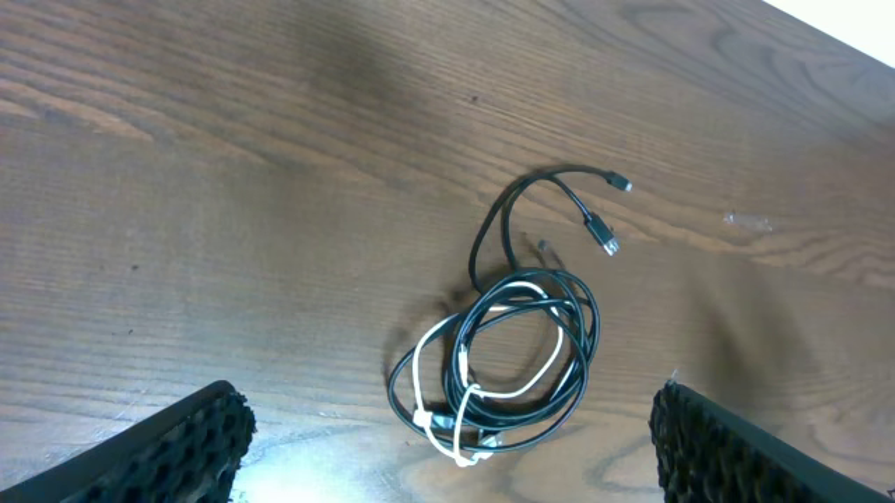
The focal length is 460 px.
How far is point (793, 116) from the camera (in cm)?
57.9
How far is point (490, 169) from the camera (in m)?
0.398
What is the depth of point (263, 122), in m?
0.331
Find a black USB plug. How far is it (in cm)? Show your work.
Position in the image: (602, 232)
Edges: (588, 215), (616, 252)
Apparent size = sqrt((616 - 588)^2 + (252 - 215)^2) = 46 px
Real size: about 4.5 cm
Depth = focal length * real size / apparent size = 460 * 4.5 / 46 = 45.0 cm
